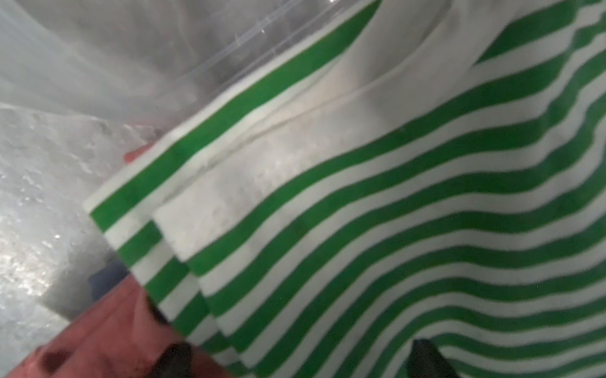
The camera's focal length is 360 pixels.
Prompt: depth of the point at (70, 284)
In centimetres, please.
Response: about 12.4 centimetres

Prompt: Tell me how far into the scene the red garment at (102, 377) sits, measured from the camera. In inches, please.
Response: about 3.6 inches

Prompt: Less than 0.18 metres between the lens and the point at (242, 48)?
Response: yes

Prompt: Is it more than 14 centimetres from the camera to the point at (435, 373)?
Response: no

